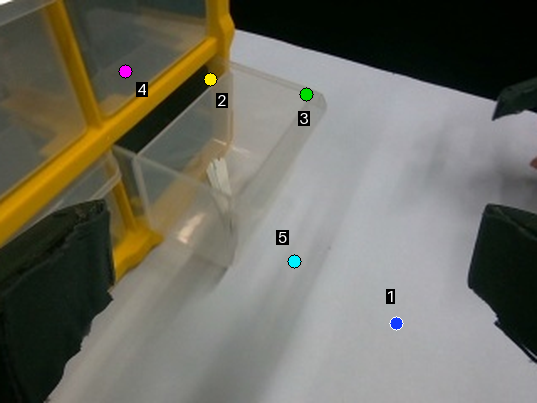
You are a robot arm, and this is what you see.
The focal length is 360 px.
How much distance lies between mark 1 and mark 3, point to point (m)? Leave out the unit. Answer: 0.177
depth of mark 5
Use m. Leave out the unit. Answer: 0.288
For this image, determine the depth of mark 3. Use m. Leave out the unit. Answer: 0.262
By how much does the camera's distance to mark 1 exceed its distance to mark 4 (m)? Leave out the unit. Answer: 0.070
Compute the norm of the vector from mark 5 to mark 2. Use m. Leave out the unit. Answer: 0.158
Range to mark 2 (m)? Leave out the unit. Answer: 0.287
